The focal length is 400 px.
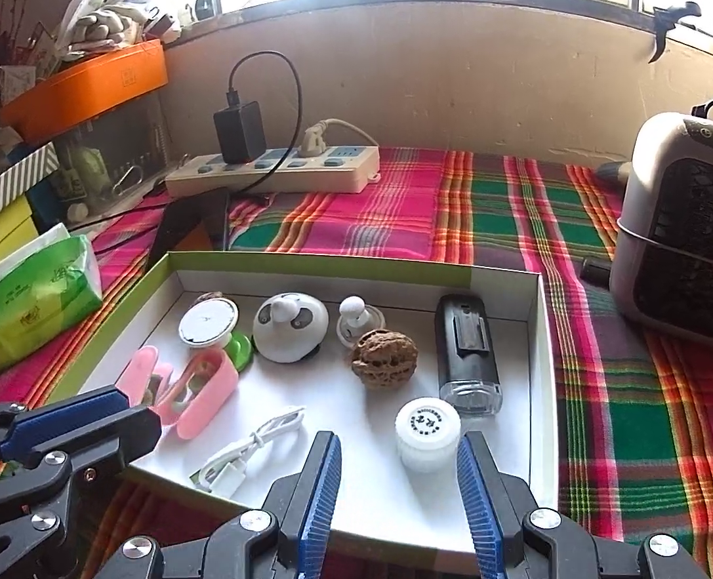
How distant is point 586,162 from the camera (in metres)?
0.448

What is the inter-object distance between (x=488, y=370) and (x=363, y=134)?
0.384 metres

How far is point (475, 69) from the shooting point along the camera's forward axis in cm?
43.0

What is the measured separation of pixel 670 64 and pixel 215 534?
23.08 inches

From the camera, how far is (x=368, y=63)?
464mm

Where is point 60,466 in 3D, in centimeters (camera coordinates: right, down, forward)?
(-8.7, 4.6, 8.4)

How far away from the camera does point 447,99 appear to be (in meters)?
0.464

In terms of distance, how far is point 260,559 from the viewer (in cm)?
6.7

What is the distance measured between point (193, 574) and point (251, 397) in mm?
139

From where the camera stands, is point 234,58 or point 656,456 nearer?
point 656,456

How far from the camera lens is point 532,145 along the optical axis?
0.462 m

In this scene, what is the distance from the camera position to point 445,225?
1.058 ft

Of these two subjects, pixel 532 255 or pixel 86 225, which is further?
pixel 86 225

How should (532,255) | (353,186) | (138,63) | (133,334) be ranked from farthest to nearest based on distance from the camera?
(138,63) > (353,186) > (532,255) > (133,334)

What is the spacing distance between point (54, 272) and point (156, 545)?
0.979 feet

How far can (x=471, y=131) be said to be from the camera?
478 millimetres

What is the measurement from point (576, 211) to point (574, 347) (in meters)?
0.187

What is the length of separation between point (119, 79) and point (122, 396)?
48.0cm

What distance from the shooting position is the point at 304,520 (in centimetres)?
7.6

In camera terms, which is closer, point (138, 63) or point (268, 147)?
point (138, 63)

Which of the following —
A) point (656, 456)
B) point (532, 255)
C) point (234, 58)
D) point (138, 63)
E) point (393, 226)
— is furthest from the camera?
point (234, 58)

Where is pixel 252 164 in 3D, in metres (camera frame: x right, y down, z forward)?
(-0.115, -0.139, 0.423)

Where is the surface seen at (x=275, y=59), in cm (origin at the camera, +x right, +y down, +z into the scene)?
(-11.7, -32.0, 48.9)
